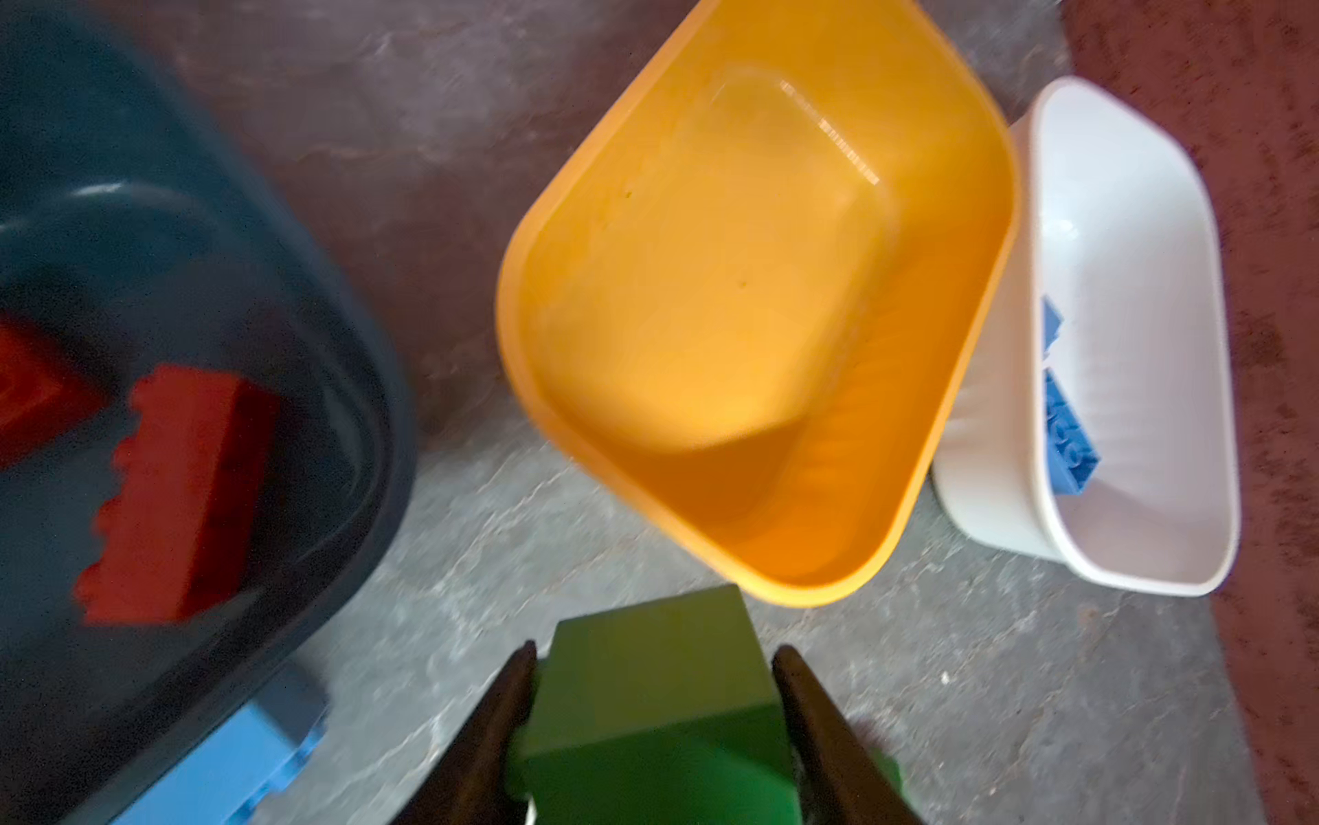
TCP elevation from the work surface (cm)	10
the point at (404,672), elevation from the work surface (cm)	0
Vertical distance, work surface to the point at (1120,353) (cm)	2
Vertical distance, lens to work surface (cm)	20
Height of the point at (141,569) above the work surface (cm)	3
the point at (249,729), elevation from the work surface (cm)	3
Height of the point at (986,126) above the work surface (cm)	6
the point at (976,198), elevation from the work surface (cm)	5
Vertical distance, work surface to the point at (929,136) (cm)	4
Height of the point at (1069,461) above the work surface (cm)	3
